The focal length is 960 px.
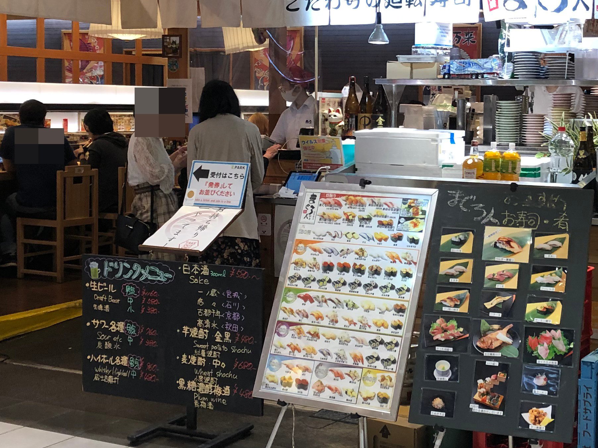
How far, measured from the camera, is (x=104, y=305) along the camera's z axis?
17.2ft

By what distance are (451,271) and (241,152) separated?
237 centimetres

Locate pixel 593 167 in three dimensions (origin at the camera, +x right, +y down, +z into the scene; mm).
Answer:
(1897, -365, 6023)

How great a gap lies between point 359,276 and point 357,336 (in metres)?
0.27

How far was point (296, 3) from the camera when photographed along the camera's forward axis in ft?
24.7

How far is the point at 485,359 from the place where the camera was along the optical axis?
13.4 ft

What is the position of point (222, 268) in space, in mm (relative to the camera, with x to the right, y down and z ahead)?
(-370, 218, 4864)

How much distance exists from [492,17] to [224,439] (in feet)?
11.9

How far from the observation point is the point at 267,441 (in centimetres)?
511

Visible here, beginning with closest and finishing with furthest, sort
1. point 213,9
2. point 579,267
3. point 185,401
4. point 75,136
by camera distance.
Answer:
point 579,267
point 185,401
point 213,9
point 75,136

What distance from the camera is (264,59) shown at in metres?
14.1

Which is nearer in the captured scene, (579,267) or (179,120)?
(579,267)

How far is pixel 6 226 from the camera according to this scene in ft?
31.4

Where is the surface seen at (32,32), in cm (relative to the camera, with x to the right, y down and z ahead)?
(-328, -240, 1250)

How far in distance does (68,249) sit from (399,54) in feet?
17.1

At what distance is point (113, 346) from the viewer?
5.20 metres

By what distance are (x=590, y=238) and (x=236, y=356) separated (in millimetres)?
2032

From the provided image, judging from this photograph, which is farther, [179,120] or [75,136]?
[75,136]

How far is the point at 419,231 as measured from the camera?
14.1 feet

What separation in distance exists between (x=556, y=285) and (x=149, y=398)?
223cm

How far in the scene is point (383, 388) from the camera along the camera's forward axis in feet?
13.8

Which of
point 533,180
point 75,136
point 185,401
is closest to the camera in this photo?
point 185,401

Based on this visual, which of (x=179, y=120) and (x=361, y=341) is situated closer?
(x=361, y=341)
